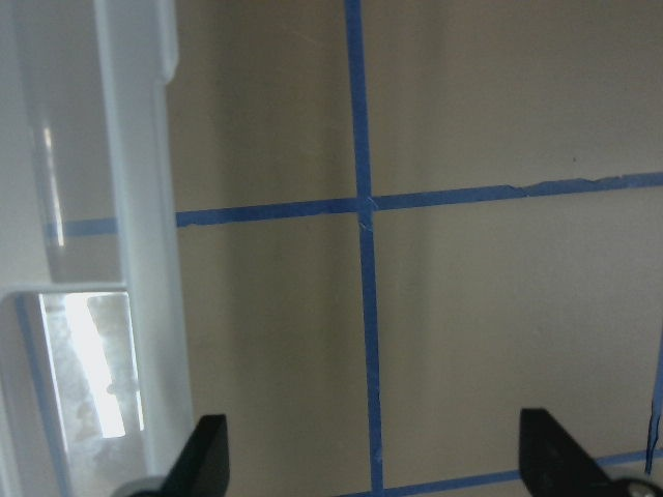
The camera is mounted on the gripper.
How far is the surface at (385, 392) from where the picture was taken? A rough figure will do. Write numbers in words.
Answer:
thirty-seven centimetres
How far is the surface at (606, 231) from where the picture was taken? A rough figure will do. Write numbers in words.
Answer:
thirty-five centimetres
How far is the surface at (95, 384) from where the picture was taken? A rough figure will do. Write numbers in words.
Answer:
thirty-four centimetres
